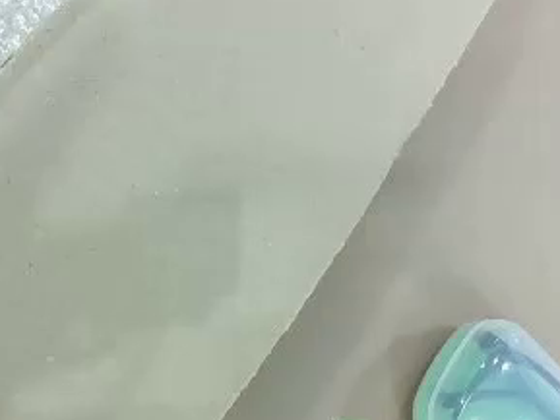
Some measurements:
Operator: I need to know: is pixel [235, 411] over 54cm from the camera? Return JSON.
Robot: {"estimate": false}
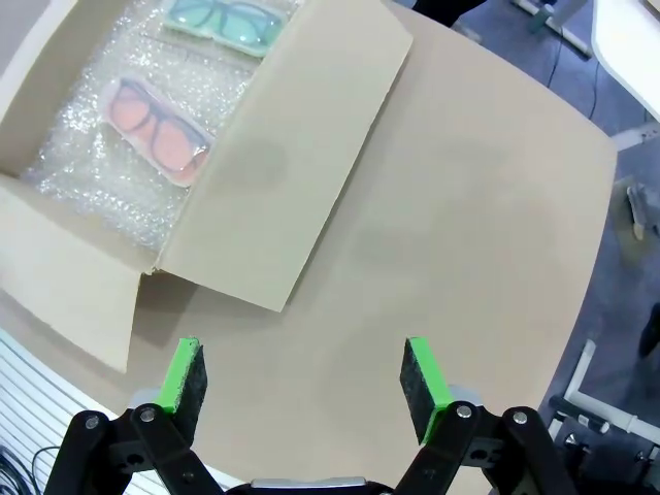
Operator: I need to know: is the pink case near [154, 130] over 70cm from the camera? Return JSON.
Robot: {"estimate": false}
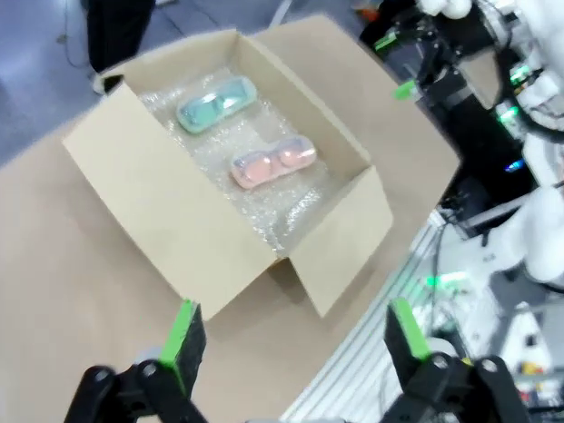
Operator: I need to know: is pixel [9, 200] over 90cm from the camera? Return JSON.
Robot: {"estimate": false}
